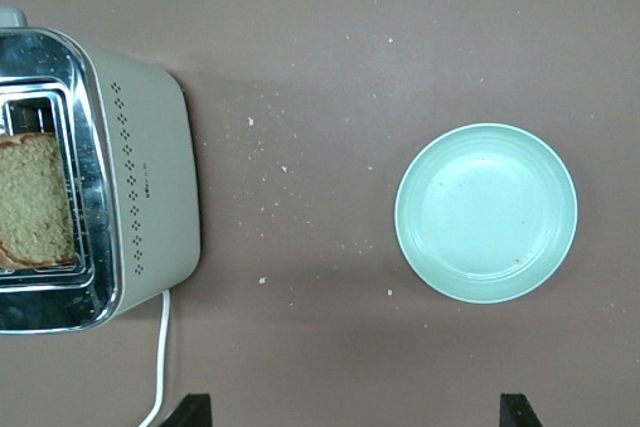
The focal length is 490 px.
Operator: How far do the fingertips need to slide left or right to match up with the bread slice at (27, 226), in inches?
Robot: 10.6 in left
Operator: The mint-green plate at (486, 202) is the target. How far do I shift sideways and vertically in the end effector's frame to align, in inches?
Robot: 4.7 in right, then 1.9 in up
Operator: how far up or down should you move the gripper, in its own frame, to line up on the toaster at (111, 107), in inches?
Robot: 5.3 in up
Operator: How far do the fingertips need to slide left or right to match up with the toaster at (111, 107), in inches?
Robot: 8.6 in left
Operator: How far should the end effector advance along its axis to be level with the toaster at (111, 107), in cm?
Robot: 24.9 cm
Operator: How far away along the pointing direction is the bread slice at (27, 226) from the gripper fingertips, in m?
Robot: 0.214 m
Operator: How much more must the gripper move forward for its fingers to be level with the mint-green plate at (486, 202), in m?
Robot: 0.388 m
